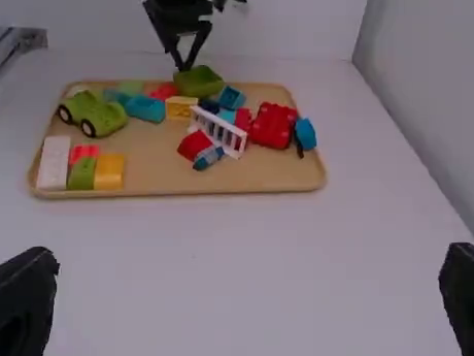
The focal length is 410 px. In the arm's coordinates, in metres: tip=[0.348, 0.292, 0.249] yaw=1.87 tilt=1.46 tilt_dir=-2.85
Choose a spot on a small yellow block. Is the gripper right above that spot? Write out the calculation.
Small yellow block: at (108, 173)
Where the gripper would land: below the image
Gap right in the image: about -0.144 m
Gap up in the image: about 0.316 m
Image right, in the arm's axes = (cos(yaw), sin(yaw)) = (cos(1.87), sin(1.87)) = (-0.295, 0.956)
Image up, in the arm's axes = (-sin(yaw), cos(yaw)) = (-0.956, -0.295)
Move = gap right * image right + gap up * image up = -0.144 * (-0.295, 0.956) + 0.316 * (-0.956, -0.295) = (-0.260, -0.231) m
New position = tip + move = (0.348, 0.292) + (-0.260, -0.231) = (0.088, 0.061) m
Length of the move = sqrt((-0.260)^2 + (-0.231)^2) = 0.348 m
Lined up (within 0.02 m)? 0.348 >= 0.02, so no
